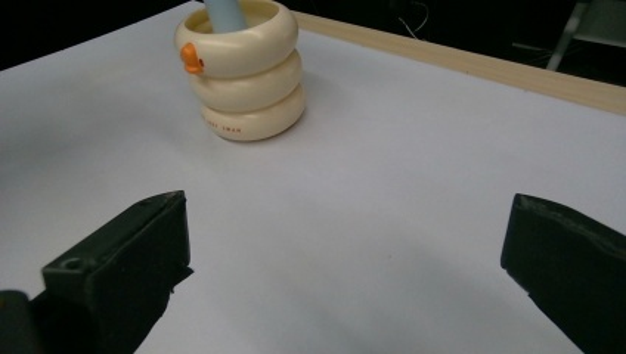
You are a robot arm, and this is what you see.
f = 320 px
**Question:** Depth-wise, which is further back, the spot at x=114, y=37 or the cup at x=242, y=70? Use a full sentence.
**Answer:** Measured from the camera, the farther of the spot at x=114, y=37 and the cup at x=242, y=70 is the spot at x=114, y=37.

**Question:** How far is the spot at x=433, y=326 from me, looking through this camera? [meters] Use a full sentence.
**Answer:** The distance from the camera to the spot at x=433, y=326 is 0.177 meters.

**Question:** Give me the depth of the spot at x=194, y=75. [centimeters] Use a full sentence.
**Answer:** The spot at x=194, y=75 sits 26.5 centimeters from the camera.

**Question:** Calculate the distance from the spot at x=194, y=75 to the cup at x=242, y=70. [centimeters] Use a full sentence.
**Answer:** The actual distance between the spot at x=194, y=75 and the cup at x=242, y=70 is close to 4.8 centimeters.

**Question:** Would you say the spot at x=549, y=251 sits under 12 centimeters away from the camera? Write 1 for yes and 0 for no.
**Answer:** 1

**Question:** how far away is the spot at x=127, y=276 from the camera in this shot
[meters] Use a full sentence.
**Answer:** The spot at x=127, y=276 is at a depth of 0.063 meters.

